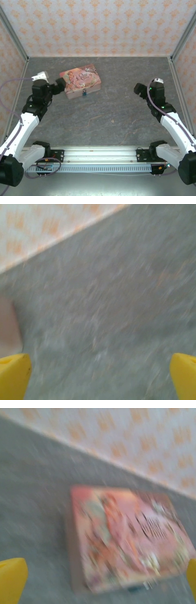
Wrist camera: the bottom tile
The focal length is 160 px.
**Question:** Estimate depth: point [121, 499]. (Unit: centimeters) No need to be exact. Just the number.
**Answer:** 33

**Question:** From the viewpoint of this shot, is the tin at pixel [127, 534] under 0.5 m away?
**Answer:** yes

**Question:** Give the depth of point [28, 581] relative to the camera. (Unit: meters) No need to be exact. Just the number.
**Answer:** 0.26

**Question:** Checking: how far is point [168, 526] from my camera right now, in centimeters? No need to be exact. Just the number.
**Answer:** 33

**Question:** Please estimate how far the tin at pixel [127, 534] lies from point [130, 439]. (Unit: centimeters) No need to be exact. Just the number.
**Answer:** 33

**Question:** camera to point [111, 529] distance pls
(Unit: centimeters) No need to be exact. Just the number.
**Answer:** 27

